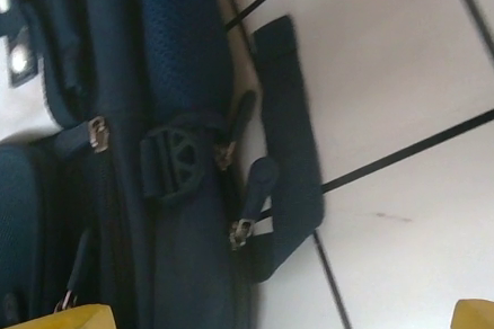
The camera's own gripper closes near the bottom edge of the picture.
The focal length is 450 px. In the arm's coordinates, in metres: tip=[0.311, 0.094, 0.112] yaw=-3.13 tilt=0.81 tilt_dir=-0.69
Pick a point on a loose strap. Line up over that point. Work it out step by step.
Loose strap: at (290, 140)
Spot straight below the gripper: (445, 252)
Error right in the picture ≈ -0.069 m
Error up in the picture ≈ 0.047 m
Picture right, in the arm's axes = (cos(yaw), sin(yaw)) = (cos(-3.13), sin(-3.13)) = (-1.000, -0.012)
Picture up, in the arm's axes = (-sin(yaw), cos(yaw)) = (0.012, -1.000)
Move = error right * picture right + error up * picture up = -0.069 * (-1.000, -0.012) + 0.047 * (0.012, -1.000) = (0.070, -0.046) m
Goal = tip + move = (0.311, 0.094) + (0.070, -0.046) = (0.381, 0.048) m
Length of the move = sqrt(0.070^2 + (-0.046)^2) = 0.084 m
Lined up before moving (within 0.02 m)? 0.084 >= 0.02, so no
